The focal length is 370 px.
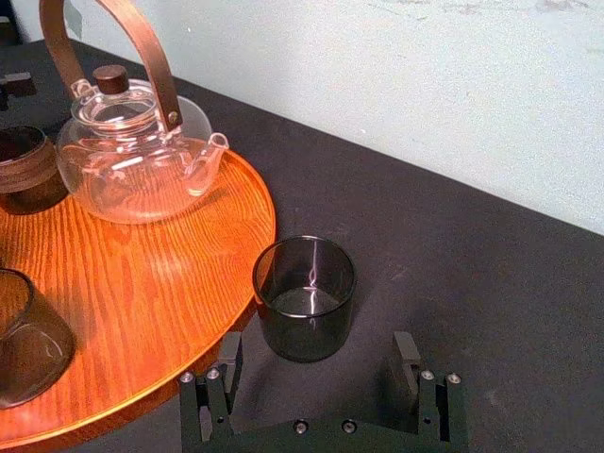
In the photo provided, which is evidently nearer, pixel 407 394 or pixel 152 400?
pixel 407 394

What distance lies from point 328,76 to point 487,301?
0.286 meters

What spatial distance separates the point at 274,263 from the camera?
25.8cm

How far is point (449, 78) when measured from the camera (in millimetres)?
337

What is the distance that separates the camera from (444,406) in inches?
5.67

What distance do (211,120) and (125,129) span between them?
20.5 cm

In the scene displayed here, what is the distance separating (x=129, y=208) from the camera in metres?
0.316

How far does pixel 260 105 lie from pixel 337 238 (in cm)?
26.9

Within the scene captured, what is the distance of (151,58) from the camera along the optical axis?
0.856ft

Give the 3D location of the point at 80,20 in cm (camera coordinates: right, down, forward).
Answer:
(-41.7, -39.6, 68.7)

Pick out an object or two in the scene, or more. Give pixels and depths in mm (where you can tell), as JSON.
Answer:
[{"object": "dark smoky glass", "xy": [304, 298]}, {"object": "round wooden tray", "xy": [142, 311], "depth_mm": 278}]

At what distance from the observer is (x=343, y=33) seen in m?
0.373

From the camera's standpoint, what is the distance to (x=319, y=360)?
0.817ft

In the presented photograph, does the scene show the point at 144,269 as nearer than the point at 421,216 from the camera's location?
Yes

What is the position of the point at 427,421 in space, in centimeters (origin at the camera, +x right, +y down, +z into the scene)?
(4.7, 7.2, 14.1)

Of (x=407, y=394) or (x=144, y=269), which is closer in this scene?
(x=407, y=394)

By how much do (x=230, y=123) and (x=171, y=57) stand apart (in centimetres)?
19.3

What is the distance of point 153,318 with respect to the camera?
27.4cm
